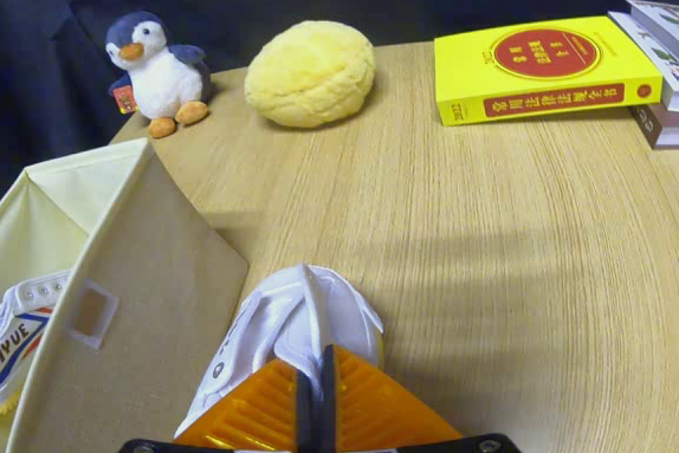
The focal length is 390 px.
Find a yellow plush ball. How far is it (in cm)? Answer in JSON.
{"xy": [309, 77], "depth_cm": 41.2}
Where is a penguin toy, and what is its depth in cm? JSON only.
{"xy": [167, 77], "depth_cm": 54.2}
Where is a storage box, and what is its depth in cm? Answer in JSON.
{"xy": [146, 276], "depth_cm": 22.4}
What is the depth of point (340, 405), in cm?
9.7
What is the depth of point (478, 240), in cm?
29.4
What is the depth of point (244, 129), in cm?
52.4
